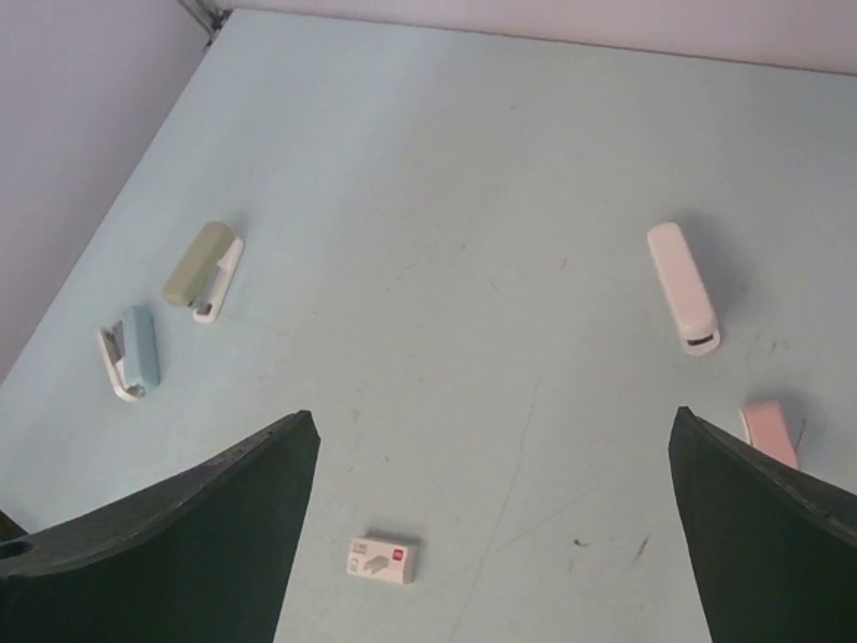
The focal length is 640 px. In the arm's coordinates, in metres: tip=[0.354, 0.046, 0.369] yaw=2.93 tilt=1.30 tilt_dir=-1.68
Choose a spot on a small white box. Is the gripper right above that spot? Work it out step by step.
Small white box: at (381, 559)
Spot straight below the gripper: (658, 550)
Error right in the image ≈ -0.226 m
Error up in the image ≈ -0.003 m
Image right, in the arm's axes = (cos(yaw), sin(yaw)) = (cos(2.93), sin(2.93)) = (-0.978, 0.210)
Image up, in the arm's axes = (-sin(yaw), cos(yaw)) = (-0.210, -0.978)
Move = error right * image right + error up * image up = -0.226 * (-0.978, 0.210) + (-0.003) * (-0.210, -0.978) = (0.222, -0.045) m
Goal = tip + move = (0.354, 0.046) + (0.222, -0.045) = (0.576, 0.001) m
Distance to move = sqrt(0.222^2 + (-0.045)^2) = 0.227 m
Lined up (within 0.02 m)? 0.227 >= 0.02, so no
